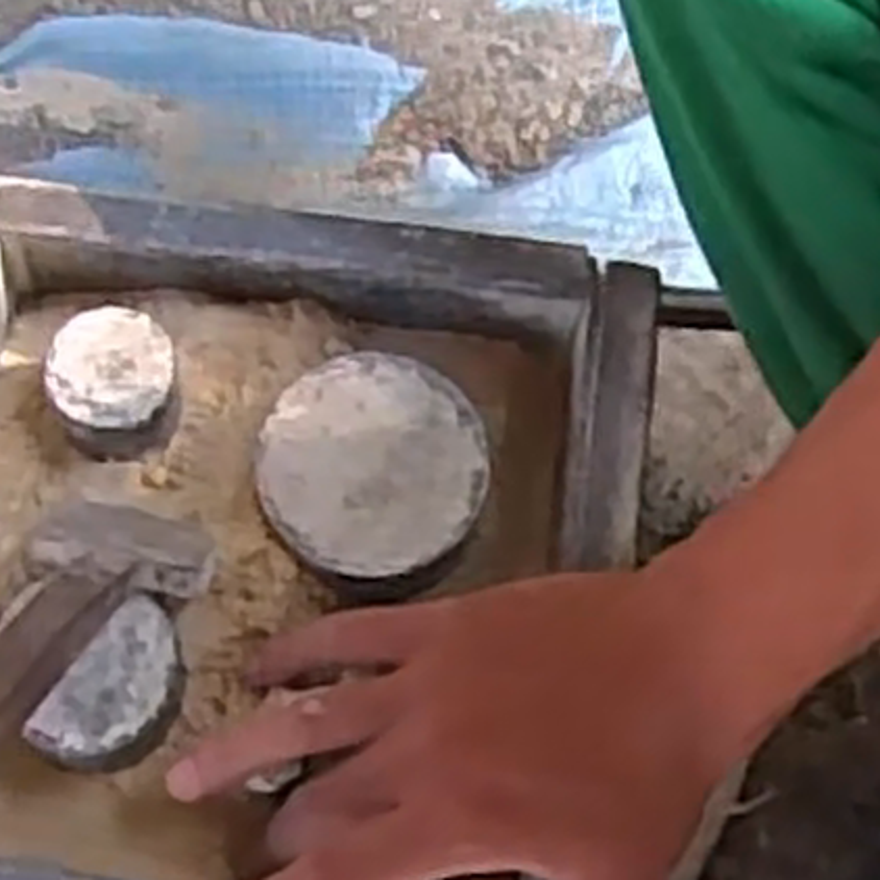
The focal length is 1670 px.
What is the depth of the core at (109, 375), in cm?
55.7
